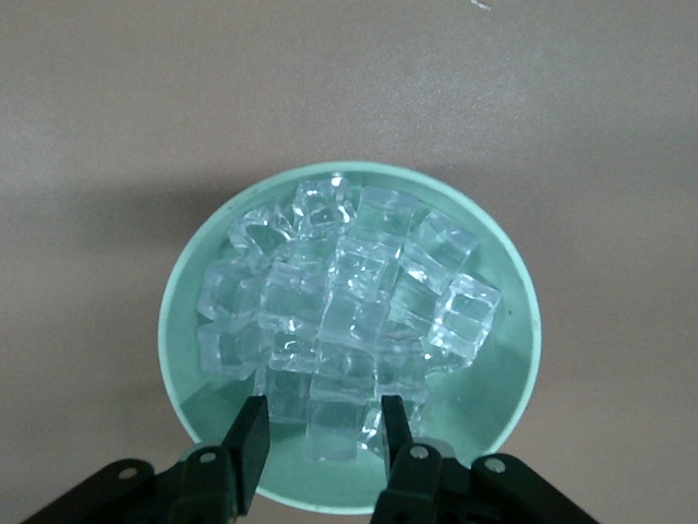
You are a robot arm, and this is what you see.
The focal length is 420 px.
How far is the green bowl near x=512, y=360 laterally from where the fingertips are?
Relative to the jaws, the side-to-side position of the green bowl near x=512, y=360 is 70 mm to the right.
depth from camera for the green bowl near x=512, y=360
The range from the camera to the green bowl near x=512, y=360 is 156 mm.
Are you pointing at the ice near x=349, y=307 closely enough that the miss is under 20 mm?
no
